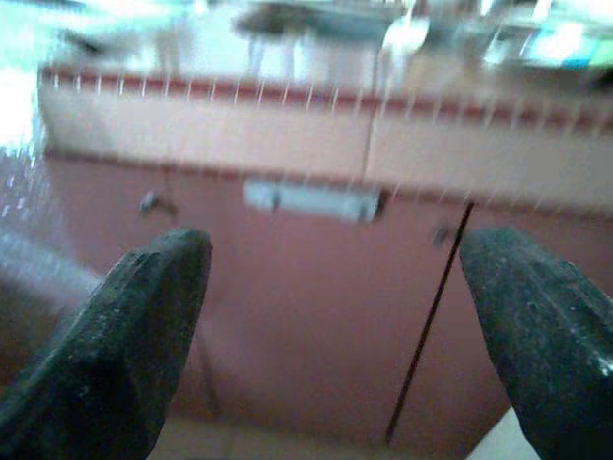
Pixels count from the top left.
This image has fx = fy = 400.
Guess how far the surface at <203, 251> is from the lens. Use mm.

96 millimetres.

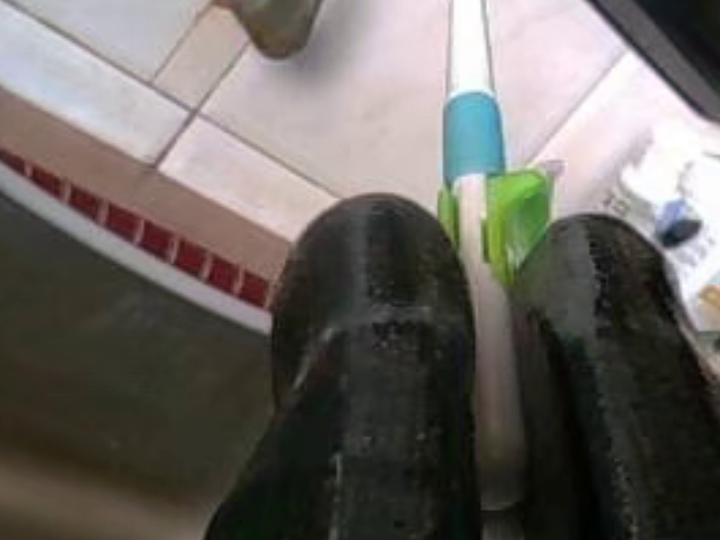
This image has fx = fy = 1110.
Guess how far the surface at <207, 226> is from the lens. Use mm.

543 millimetres.

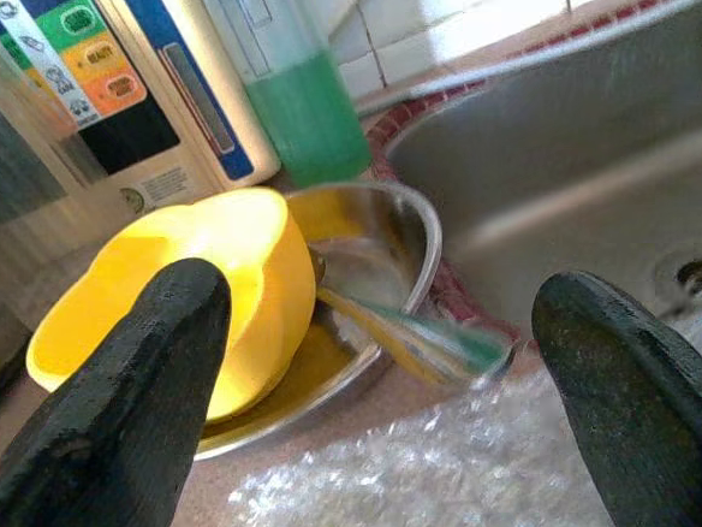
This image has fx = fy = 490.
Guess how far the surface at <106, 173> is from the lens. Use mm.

306 millimetres.

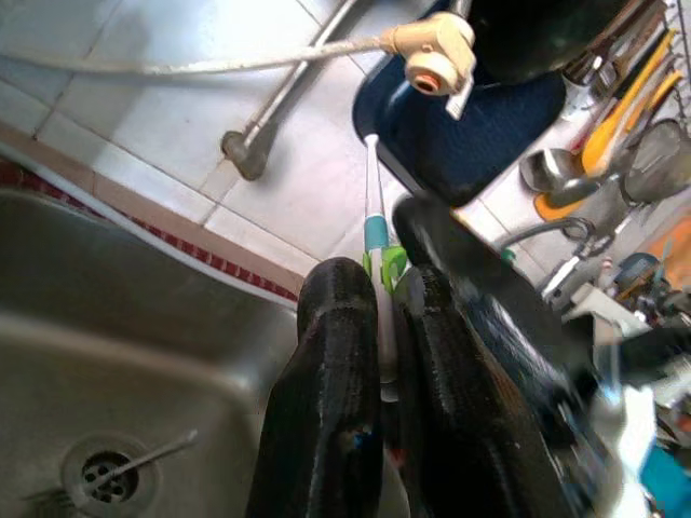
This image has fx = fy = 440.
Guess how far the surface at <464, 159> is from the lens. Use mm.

607 millimetres.

